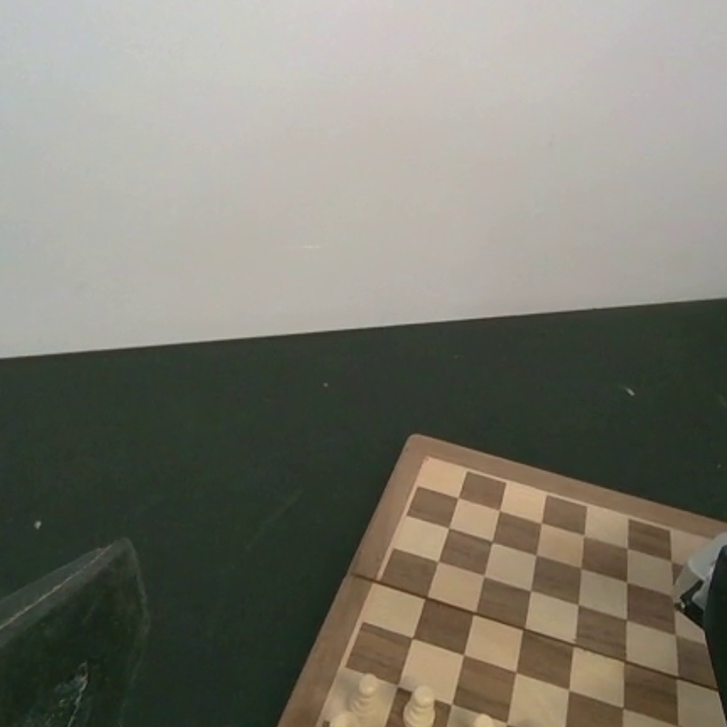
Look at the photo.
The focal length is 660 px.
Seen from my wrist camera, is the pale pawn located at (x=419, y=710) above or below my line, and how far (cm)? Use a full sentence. In the gripper's frame, the pale pawn located at (x=419, y=710)'s up/down displacement from the approach line is 22.8cm down.
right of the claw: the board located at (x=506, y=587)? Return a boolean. True
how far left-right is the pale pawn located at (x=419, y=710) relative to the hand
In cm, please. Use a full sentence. Seen from the wrist camera, the pale pawn located at (x=419, y=710) is offset from the fingertips by 0.6cm to the left.
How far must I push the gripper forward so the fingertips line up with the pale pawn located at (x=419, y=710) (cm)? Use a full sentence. Along the tool axis, the pale pawn located at (x=419, y=710) sits beyond the tool tip by 14.8cm.
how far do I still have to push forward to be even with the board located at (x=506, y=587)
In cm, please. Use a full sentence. The gripper's remaining advance to be level with the board located at (x=506, y=587) is 24.1cm.
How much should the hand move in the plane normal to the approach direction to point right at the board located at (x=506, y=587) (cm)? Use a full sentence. The sideways and vertical offset from the gripper's axis to the board located at (x=506, y=587) is 4.7cm to the right and 23.6cm down.
